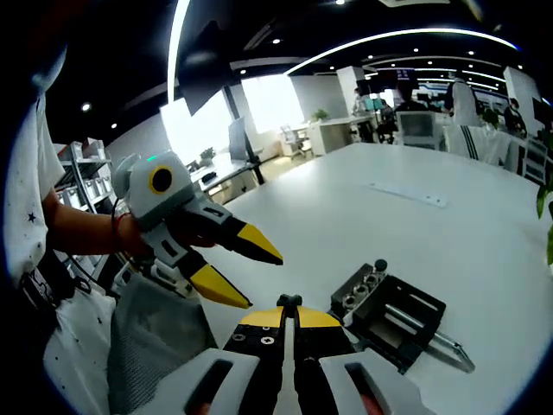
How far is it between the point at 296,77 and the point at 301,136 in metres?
2.093

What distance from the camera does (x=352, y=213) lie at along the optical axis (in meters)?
0.462

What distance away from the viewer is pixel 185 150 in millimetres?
3529

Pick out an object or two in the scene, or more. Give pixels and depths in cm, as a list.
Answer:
- small dark rubber stopper [289, 301]: 12.3 cm

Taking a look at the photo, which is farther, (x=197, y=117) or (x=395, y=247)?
(x=197, y=117)

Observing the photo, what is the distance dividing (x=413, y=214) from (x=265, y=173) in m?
3.773

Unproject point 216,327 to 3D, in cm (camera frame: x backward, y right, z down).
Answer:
(-27.7, -12.6, 19.6)

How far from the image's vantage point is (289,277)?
1.129 ft

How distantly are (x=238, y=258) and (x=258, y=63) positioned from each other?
183.94 inches

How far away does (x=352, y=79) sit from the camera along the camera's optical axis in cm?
398.4

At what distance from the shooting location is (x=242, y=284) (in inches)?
14.10

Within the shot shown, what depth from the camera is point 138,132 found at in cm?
280.9

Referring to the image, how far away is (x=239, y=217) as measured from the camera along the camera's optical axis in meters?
0.637

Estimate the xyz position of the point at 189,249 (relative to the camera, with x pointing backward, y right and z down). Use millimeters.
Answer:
(-149, -87, 27)

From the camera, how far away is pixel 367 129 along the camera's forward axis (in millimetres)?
3455

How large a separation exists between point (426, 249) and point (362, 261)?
0.456 ft

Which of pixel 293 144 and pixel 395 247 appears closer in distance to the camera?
pixel 395 247

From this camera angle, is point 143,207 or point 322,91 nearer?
point 143,207
